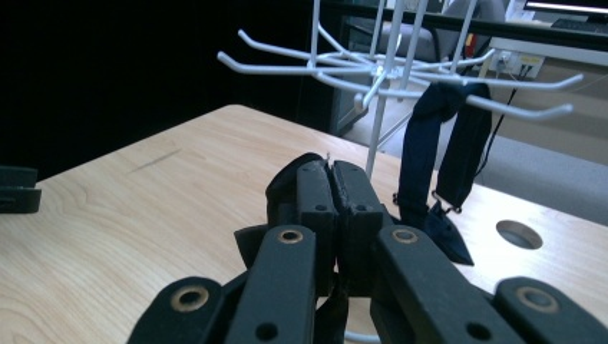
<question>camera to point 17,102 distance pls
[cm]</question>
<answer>roughly 80.7 centimetres</answer>
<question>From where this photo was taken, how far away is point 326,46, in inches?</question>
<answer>roughly 53.9 inches</answer>
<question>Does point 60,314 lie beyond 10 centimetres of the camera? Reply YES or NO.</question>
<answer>YES</answer>
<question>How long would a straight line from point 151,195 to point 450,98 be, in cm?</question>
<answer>roughly 36.9 centimetres</answer>
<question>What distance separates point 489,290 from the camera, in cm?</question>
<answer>roughly 30.6 centimetres</answer>
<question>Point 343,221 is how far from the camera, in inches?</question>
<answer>roughly 3.2 inches</answer>
